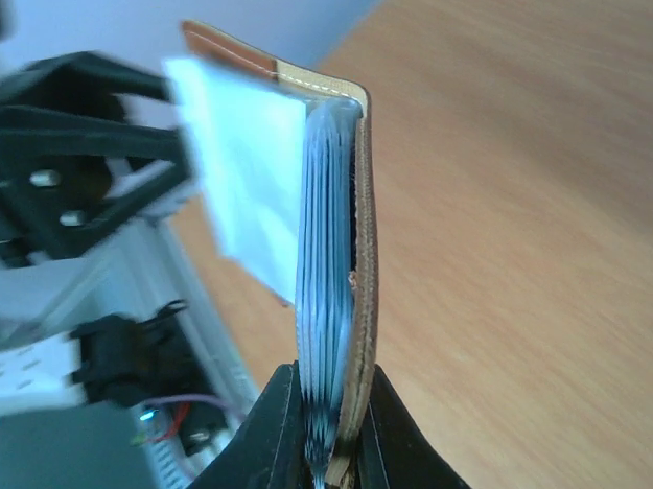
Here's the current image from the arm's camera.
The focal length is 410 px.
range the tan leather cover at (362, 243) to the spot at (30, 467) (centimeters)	77
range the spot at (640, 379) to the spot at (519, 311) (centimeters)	10
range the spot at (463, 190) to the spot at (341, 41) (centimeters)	34
